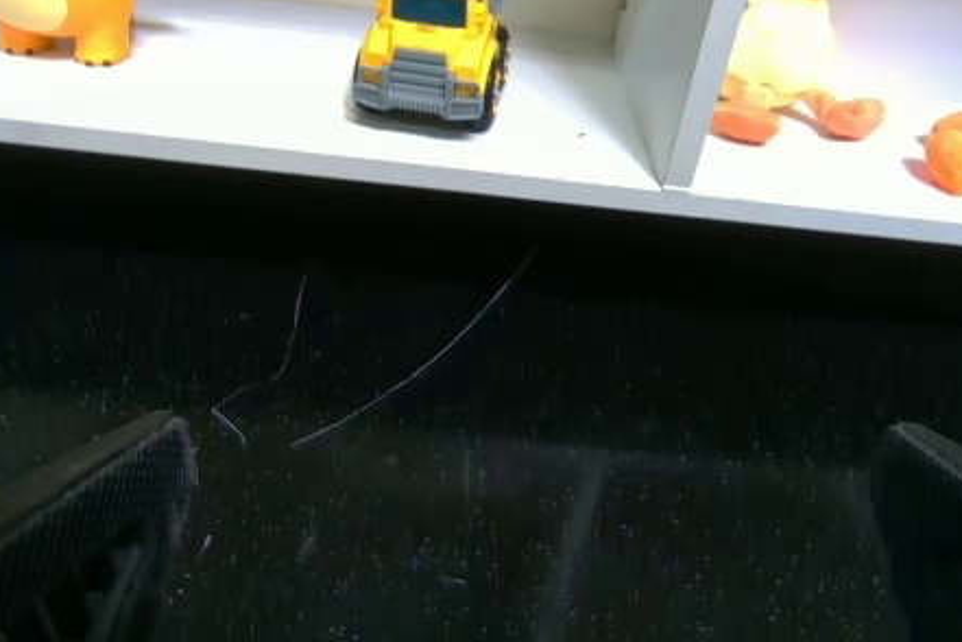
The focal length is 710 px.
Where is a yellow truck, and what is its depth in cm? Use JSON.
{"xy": [433, 55], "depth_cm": 29.3}
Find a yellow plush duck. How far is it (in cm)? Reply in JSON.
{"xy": [788, 42], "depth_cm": 34.5}
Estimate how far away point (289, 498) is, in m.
0.26
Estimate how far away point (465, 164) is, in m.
0.30
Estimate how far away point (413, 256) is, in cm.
39.9
